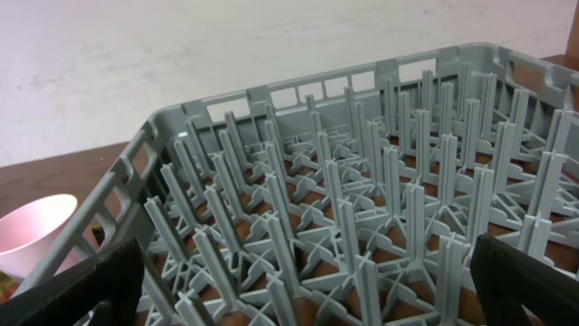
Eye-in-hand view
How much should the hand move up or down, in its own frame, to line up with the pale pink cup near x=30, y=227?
down by 13.0cm
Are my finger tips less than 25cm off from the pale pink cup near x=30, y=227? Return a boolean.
false
